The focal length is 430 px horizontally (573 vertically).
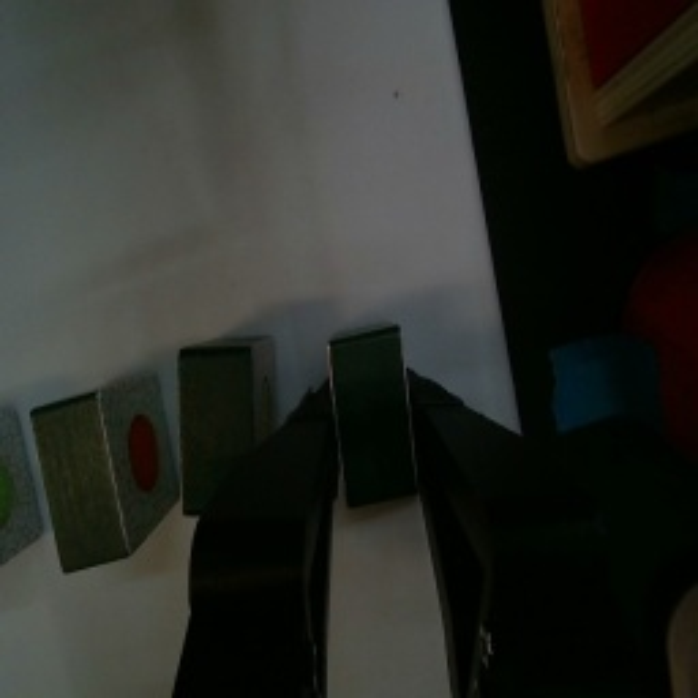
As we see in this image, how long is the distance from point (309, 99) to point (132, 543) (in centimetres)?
12.3

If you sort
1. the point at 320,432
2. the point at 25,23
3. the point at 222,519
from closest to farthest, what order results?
the point at 222,519 < the point at 320,432 < the point at 25,23

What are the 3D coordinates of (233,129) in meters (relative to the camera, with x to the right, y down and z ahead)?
(-0.042, -0.059, 0.151)

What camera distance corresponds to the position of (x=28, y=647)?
0.163 meters

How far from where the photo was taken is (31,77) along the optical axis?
14.9 centimetres

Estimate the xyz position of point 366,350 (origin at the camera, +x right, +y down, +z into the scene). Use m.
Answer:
(0.004, 0.000, 0.109)

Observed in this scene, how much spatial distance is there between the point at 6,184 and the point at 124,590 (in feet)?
0.392

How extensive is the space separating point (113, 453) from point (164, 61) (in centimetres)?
10.2

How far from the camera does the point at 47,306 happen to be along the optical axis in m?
0.154

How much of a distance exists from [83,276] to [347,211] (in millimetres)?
98

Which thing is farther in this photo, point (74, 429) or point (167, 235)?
point (167, 235)

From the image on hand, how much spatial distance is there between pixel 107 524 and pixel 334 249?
9.7 centimetres

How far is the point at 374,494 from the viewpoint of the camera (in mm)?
110

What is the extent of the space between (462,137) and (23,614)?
21.2 centimetres

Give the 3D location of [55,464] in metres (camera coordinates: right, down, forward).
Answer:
(-0.087, 0.025, 0.124)

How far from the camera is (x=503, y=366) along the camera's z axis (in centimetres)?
15.6

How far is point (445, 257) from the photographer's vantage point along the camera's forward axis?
0.154 metres

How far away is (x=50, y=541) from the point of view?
0.527 ft

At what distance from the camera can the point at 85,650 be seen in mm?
163

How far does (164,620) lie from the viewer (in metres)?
0.162

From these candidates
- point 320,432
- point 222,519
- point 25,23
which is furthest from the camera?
point 25,23

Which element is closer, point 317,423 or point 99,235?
point 317,423
